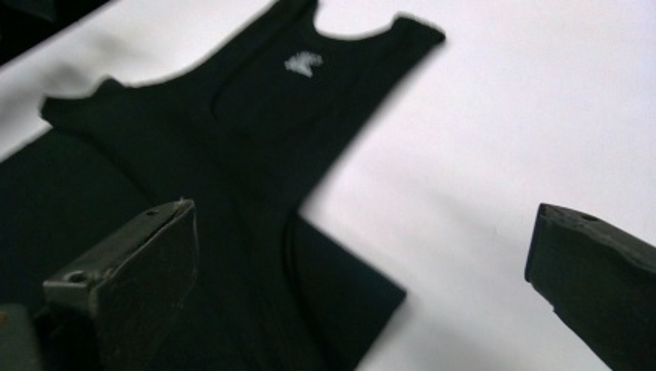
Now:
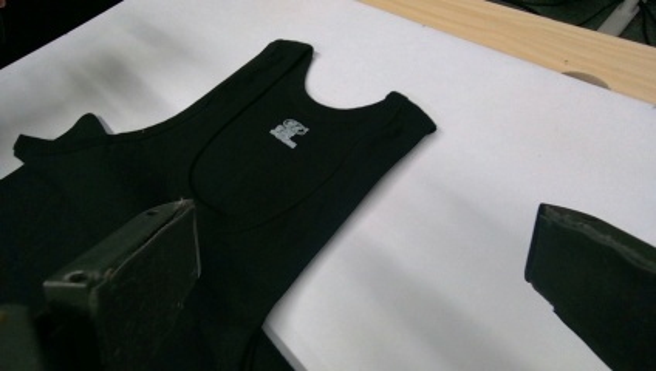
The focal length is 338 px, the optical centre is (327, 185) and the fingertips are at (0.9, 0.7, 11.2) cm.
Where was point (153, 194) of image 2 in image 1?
[181, 127]
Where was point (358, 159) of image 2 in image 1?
[372, 71]
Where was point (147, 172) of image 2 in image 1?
[171, 112]
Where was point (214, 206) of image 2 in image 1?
[238, 130]
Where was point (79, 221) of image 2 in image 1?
[110, 160]
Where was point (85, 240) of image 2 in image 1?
[117, 174]
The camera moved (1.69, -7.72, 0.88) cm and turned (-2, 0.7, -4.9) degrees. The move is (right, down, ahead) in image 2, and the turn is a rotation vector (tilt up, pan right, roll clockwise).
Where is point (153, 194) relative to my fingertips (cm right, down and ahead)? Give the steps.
In image 1: (181, 127)
Lens distortion: small
Corrected for the turn = (181, 127) rotated by (2, -0.7, 4.9) degrees = (181, 102)
Shift in y = 102 − 194 = -92 px
Pixels from centre = 102 − 185 = -83 px
Depth = (focal length × move down − pixels from centre × move ahead) / shift = (338 × (-7.72) − (-83) × 0.88) / (-92) = (-2609.36 − (-73.04)) / (-92) = -2536.32 / (-92) = 27.6 cm
Right of the camera = (x − centre x) × depth / focal length = (153 − 327) × 27.6 / 338 = -14.2 cm
Down from the camera = (y − centre y) × depth / focal length = (194 − 185) × 27.6 / 338 = 0.7 cm
Offset = (right, down, depth) − fingertips = (-14.2, 0.7, 27.6) − (0.9, 0.7, 11.2) = (-15.1, 0.0, 16.4) cm
Would the fingertips close on that exact spot? no
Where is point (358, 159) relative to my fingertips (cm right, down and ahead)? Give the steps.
In image 1: (372, 71)
Lens distortion: small
Corrected for the turn = (372, 71) rotated by (2, -0.7, 4.9) degrees = (379, 62)
Shift in y = 62 − 159 = -97 px
Pixels from centre = 62 − 185 = -123 px
Depth = (focal length × move down − pixels from centre × move ahead) / shift = (338 × (-7.72) − (-123) × 0.88) / (-97) = (-2609.36 − (-108.24)) / (-97) = -2501.12 / (-97) = 25.8 cm
Right of the camera = (x − centre x) × depth / focal length = (358 − 327) × 25.8 / 338 = 2.4 cm
Down from the camera = (y − centre y) × depth / focal length = (159 − 185) × 25.8 / 338 = -2.0 cm
Offset = (right, down, depth) − fingertips = (2.4, -2.0, 25.8) − (0.9, 0.7, 11.2) = (1.5, -2.7, 14.6) cm
Would the fingertips close on that exact spot? no
